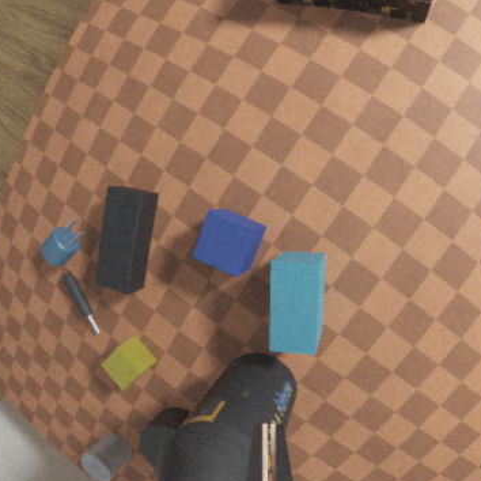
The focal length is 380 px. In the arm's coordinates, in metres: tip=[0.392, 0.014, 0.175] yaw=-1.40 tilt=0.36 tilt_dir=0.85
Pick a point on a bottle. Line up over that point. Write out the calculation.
Bottle: pixel (214, 459)
Where the gripper would land: (310, 324)
Gap right in the picture ~ -0.034 m
Gap up in the picture ~ -0.044 m
Picture right, in the arm's axes = (cos(yaw), sin(yaw)) = (cos(-1.40), sin(-1.40)) = (0.170, -0.985)
Picture up, in the arm's axes = (-sin(yaw), cos(yaw)) = (0.985, 0.170)
Move = gap right * picture right + gap up * picture up = -0.034 * (0.170, -0.985) + (-0.044) * (0.985, 0.170) = (-0.049, 0.026) m
Goal = tip + move = (0.392, 0.014) + (-0.049, 0.026) = (0.343, 0.040) m
Length of the move = sqrt((-0.049)**2 + 0.026**2) = 0.055 m
Lined up before the move (within 0.02 m)? 0.055 >= 0.02, so no
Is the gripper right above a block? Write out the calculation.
Block: pixel (296, 302)
Where the gripper would land: (310, 324)
Gap right in the picture ~ -0.008 m
Gap up in the picture ~ 0.013 m
Picture right, in the arm's axes = (cos(yaw), sin(yaw)) = (cos(-1.40), sin(-1.40)) = (0.170, -0.985)
Picture up, in the arm's axes = (-sin(yaw), cos(yaw)) = (0.985, 0.170)
Move = gap right * picture right + gap up * picture up = -0.008 * (0.170, -0.985) + 0.013 * (0.985, 0.170) = (0.011, 0.010) m
Goal = tip + move = (0.392, 0.014) + (0.011, 0.010) = (0.403, 0.024) m
Length of the move = sqrt(0.011**2 + 0.010**2) = 0.015 m
Lined up (within 0.02 m)? 0.015 < 0.02, so yes
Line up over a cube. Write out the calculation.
Cube: pixel (228, 241)
Where the gripper would land: (310, 324)
Gap right in the picture ~ -0.050 m
Gap up in the picture ~ 0.046 m
Picture right, in the arm's axes = (cos(yaw), sin(yaw)) = (cos(-1.40), sin(-1.40)) = (0.170, -0.985)
Picture up, in the arm's axes = (-sin(yaw), cos(yaw)) = (0.985, 0.170)
Move = gap right * picture right + gap up * picture up = -0.050 * (0.170, -0.985) + 0.046 * (0.985, 0.170) = (0.037, 0.057) m
Goal = tip + move = (0.392, 0.014) + (0.037, 0.057) = (0.429, 0.071) m
Length of the move = sqrt(0.037**2 + 0.057**2) = 0.068 m
Lined up before the move (within 0.02 m)? 0.068 >= 0.02, so no
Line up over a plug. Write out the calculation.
Plug: pixel (79, 299)
Where the gripper would land: (310, 324)
Gap right in the picture ~ -0.193 m
Gap up in the picture ~ -0.003 m
Picture right, in the arm's axes = (cos(yaw), sin(yaw)) = (cos(-1.40), sin(-1.40)) = (0.170, -0.985)
Picture up, in the arm's axes = (-sin(yaw), cos(yaw)) = (0.985, 0.170)
Move = gap right * picture right + gap up * picture up = -0.193 * (0.170, -0.985) + (-0.003) * (0.985, 0.170) = (-0.036, 0.190) m
Goal = tip + move = (0.392, 0.014) + (-0.036, 0.190) = (0.356, 0.204) m
Length of the move = sqrt((-0.036)**2 + 0.190**2) = 0.193 m
Lined up before the move (within 0.02 m)? 0.193 >= 0.02, so no
